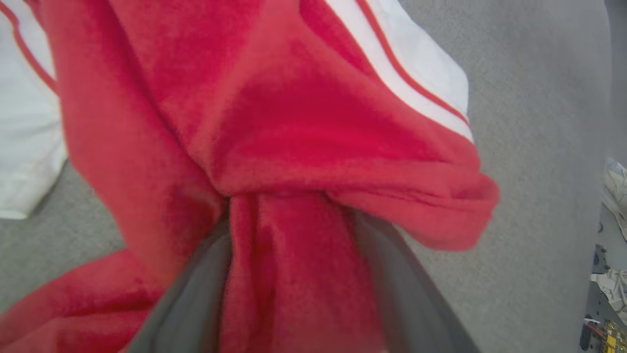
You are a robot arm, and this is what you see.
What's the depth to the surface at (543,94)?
About 15.5 cm
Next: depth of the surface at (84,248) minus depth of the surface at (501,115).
About -5.5 cm
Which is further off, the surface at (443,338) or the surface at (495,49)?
The surface at (495,49)
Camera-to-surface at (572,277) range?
About 13.3 cm
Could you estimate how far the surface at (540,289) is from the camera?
About 12.3 cm
